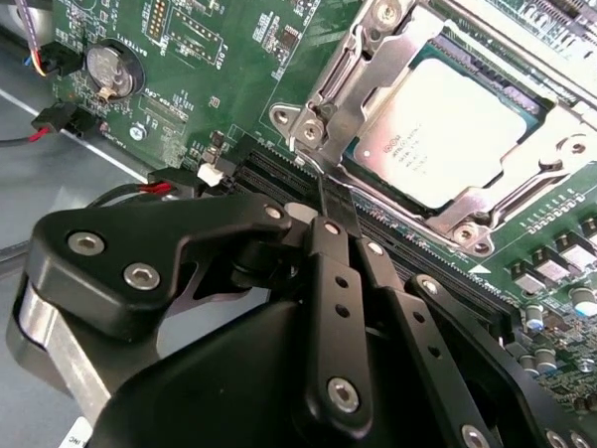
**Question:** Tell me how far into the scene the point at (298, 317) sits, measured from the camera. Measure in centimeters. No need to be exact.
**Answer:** I'd estimate 9 centimeters.

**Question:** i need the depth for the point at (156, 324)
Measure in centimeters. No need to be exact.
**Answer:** Approximately 7 centimeters.

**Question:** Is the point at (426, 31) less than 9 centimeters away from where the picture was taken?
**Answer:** no

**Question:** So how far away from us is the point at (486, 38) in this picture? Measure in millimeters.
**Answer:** Maybe 108 millimeters.

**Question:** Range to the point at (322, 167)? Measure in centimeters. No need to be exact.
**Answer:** 15 centimeters from the camera.

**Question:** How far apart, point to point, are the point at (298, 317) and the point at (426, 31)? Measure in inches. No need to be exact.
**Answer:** The distance is about 3 inches.

